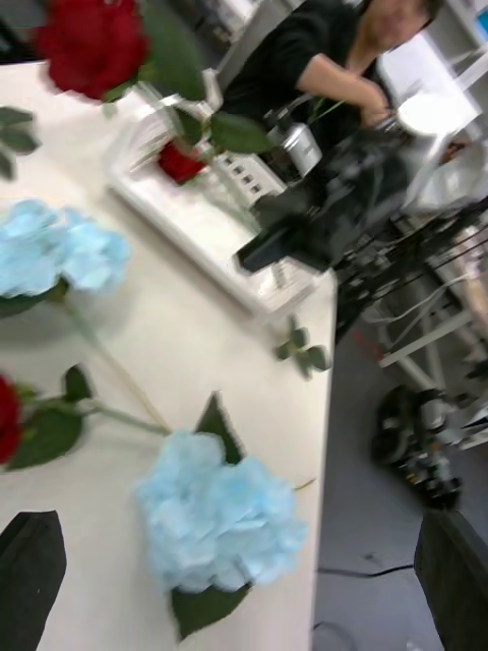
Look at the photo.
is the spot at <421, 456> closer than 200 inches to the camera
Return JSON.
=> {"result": true}
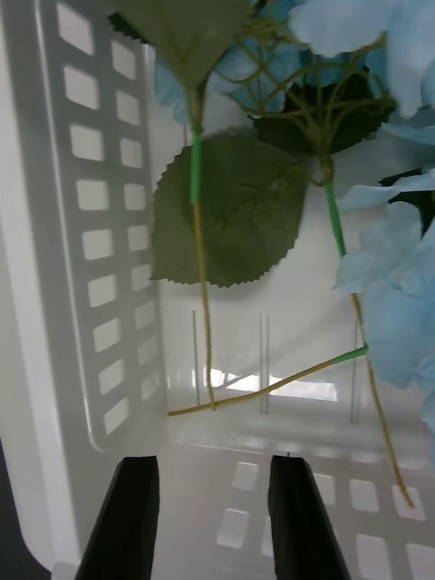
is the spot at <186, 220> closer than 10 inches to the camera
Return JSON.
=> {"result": true}
